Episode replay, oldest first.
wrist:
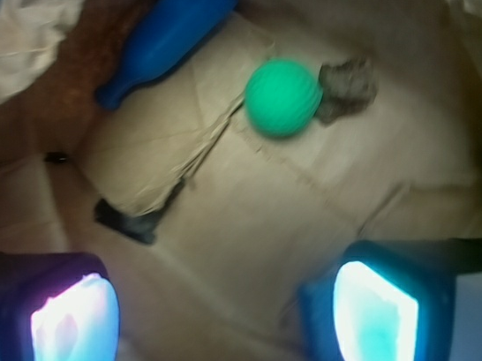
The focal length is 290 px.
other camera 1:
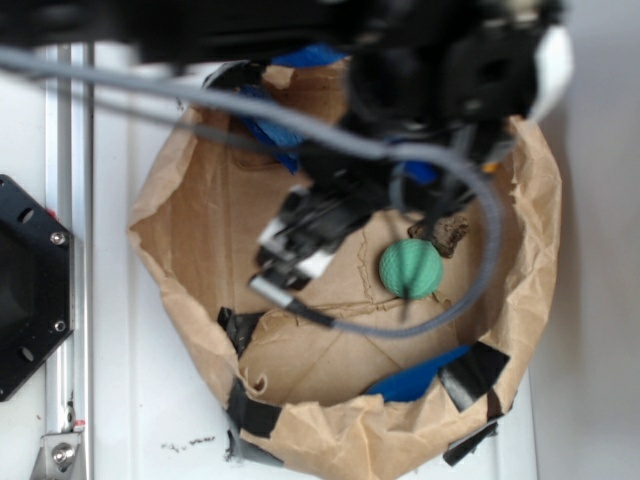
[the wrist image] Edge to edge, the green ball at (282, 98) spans 39 millimeters.
